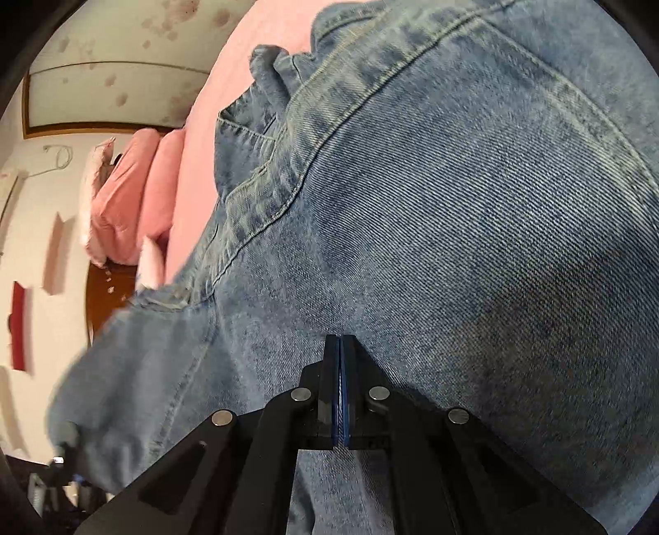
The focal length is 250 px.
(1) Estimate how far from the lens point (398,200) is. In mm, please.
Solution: approx. 88 millimeters
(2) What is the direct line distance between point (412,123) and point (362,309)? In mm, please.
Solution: approx. 79 millimeters
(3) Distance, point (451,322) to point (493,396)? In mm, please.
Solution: approx. 31 millimeters
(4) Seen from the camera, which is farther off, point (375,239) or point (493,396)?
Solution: point (375,239)
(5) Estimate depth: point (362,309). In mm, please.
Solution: approx. 105 millimeters
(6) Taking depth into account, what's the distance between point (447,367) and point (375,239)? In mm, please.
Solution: approx. 55 millimeters
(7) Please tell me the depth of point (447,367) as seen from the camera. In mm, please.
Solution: approx. 78 millimeters
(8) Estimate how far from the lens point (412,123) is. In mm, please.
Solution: approx. 81 millimeters
